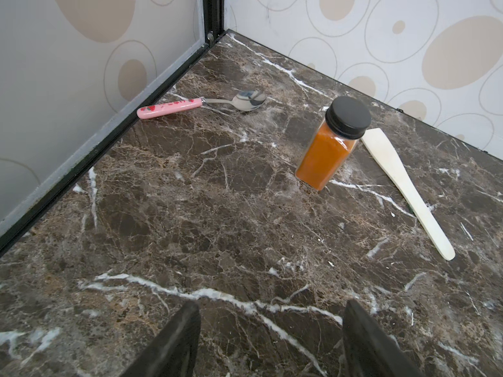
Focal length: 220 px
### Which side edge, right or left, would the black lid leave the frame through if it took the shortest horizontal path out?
right

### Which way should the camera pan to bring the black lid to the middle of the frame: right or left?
right

